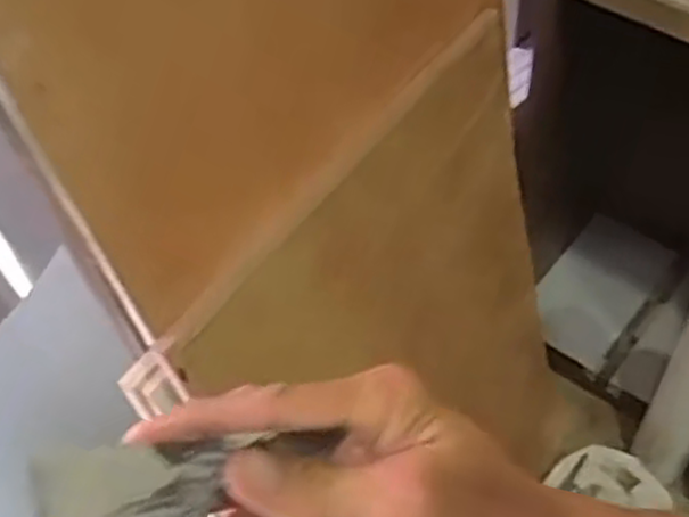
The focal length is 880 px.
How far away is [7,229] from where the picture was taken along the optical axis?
1.412 m

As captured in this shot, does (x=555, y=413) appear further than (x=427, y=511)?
Yes

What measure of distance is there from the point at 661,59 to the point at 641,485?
0.712 m

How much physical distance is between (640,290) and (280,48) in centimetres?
93.0

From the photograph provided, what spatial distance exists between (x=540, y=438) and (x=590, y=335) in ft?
0.664

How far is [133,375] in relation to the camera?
0.838 m

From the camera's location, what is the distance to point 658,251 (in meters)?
1.628

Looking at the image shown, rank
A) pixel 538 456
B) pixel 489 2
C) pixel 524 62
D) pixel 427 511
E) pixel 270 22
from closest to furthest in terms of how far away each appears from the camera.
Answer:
pixel 427 511, pixel 270 22, pixel 489 2, pixel 524 62, pixel 538 456

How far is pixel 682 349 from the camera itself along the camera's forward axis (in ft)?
3.974

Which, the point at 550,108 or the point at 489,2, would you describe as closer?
the point at 489,2

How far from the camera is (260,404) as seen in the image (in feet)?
0.926

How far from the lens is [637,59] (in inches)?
58.67

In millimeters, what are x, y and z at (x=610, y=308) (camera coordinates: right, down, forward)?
(476, 88, 1561)

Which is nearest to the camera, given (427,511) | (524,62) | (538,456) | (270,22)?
(427,511)

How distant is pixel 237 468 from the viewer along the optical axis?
0.279m

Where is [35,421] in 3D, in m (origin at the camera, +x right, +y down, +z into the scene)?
(-0.456, 0.242, 1.328)

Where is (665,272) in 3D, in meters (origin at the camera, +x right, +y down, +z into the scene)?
(0.589, 0.026, 1.600)

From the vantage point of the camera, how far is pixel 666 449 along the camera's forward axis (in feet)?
4.535

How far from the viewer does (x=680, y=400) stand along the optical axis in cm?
127.9

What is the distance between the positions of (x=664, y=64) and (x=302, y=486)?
1.421 metres

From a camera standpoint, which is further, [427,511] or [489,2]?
[489,2]

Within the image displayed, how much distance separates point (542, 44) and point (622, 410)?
0.645m

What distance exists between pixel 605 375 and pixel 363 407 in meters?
1.319
